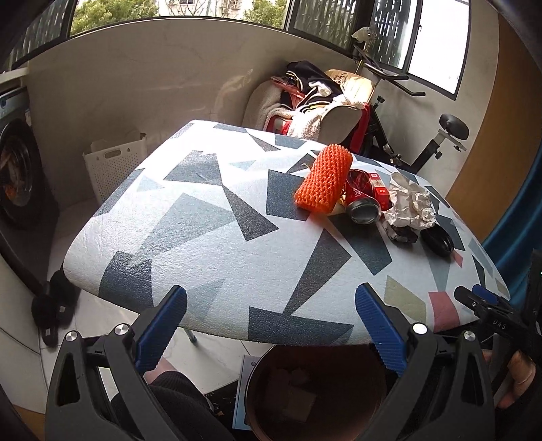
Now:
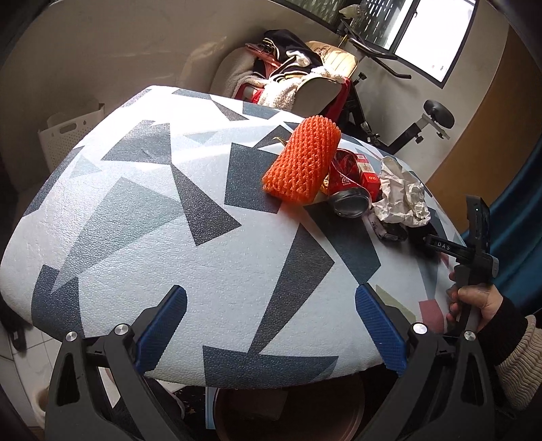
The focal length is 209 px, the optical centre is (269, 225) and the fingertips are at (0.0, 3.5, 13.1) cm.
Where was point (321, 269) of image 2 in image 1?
[340, 260]
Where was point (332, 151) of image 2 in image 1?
[345, 171]
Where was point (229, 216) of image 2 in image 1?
[270, 222]
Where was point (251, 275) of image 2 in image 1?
[286, 261]
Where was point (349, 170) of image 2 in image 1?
[363, 186]
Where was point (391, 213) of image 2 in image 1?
[398, 217]
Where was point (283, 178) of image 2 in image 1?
[309, 193]
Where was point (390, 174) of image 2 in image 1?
[397, 186]
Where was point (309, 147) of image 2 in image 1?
[327, 169]
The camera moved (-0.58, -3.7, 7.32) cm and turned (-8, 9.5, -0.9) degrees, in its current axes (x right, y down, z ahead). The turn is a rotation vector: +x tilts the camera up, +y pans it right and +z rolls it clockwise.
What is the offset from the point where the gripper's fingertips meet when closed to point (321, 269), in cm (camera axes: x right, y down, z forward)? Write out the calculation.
In image 1: (340, 260)
Lens distortion: small
Corrected for the turn = (340, 260) rotated by (8, -9.5, 0.9) degrees = (302, 230)
Disparity in y = 230 - 269 = -39 px
Pixels from centre = 230 - 225 = 5 px
Depth = (focal length * move down - pixels from centre * move ahead) / disparity = (209 * (-3.7) - 5 * 7.32) / (-39) = (-773.3 - 36.6) / (-39) = -809.9 / (-39) = 20.8 cm
Right of the camera: about 5.4 cm
Down from the camera: about 4.5 cm
From the fingertips = (right, down, depth) - fingertips = (5.4, 4.5, 20.8) - (0.0, 3.5, 13.1) = (5.4, 1.0, 7.7) cm
Between the fingers? no
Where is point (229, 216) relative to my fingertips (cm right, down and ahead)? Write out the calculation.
In image 1: (270, 222)
Lens distortion: small
Corrected for the turn = (270, 222) rotated by (8, -9.5, 0.9) degrees = (235, 192)
Disparity in y = 192 - 216 = -24 px
Pixels from centre = 192 - 225 = -33 px
Depth = (focal length * move down - pixels from centre * move ahead) / disparity = (209 * (-3.7) - (-33) * 7.32) / (-24) = (-773.3 - (-241.56)) / (-24) = -531.74 / (-24) = 22.2 cm
Right of the camera = (x - centre x) * depth / focal length = (229 - 269) * 22.2 / 209 = -4.2 cm
Down from the camera = (y - centre y) * depth / focal length = (216 - 225) * 22.2 / 209 = -1.0 cm
From the fingertips = (right, down, depth) - fingertips = (-4.2, -1.0, 22.2) - (0.0, 3.5, 13.1) = (-4.2, -4.5, 9.1) cm
Between the fingers? no
